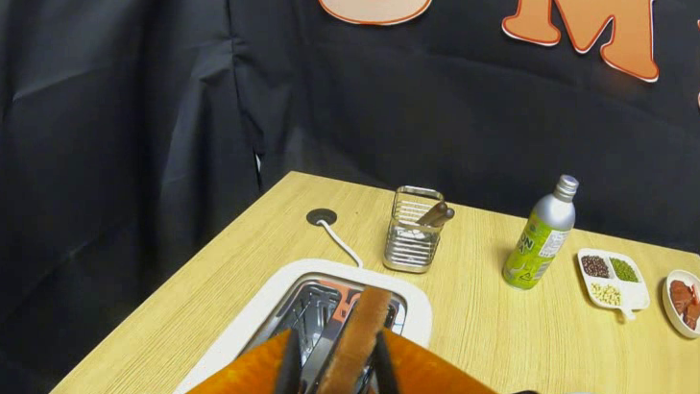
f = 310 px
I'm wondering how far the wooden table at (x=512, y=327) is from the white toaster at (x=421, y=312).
About 26.4 cm.

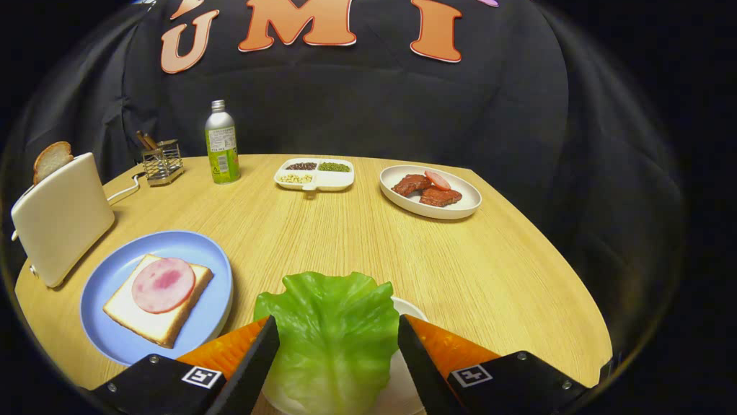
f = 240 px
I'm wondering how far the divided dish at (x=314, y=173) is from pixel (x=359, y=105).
About 32.8 cm.

